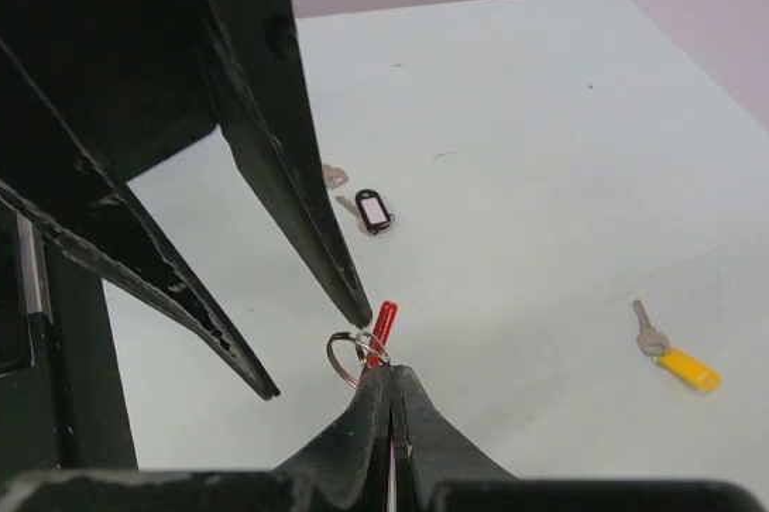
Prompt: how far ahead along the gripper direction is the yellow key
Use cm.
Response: 15.6 centimeters

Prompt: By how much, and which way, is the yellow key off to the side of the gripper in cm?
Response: 22.2 centimeters to the right

